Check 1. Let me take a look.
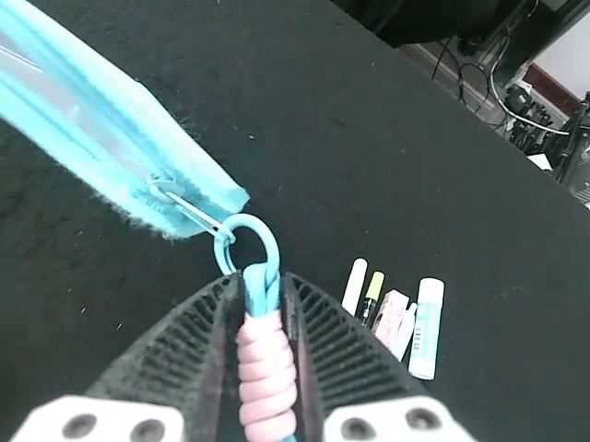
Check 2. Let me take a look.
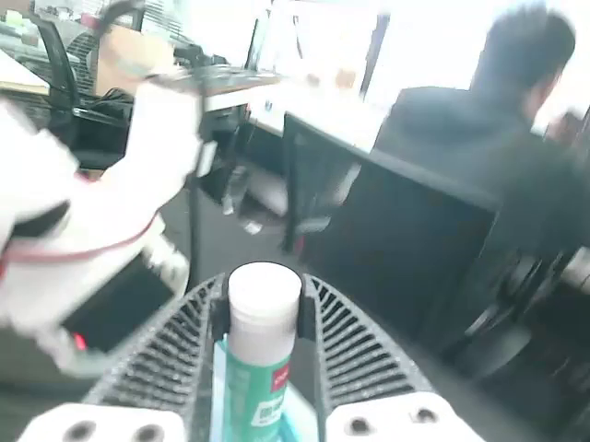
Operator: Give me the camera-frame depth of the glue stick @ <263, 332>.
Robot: 11.5cm
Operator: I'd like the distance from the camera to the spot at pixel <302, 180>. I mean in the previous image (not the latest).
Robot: 37.2cm
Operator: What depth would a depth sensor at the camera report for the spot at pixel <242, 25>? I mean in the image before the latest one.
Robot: 41.0cm
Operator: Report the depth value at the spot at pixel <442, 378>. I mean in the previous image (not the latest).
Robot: 34.5cm
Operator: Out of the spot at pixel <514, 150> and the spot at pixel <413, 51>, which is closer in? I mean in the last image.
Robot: The spot at pixel <514, 150>
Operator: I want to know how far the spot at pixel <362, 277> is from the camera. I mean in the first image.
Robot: 35.5cm
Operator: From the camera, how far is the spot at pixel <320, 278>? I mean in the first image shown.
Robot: 34.7cm
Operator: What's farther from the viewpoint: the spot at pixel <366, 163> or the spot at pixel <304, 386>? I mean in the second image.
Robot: The spot at pixel <366, 163>
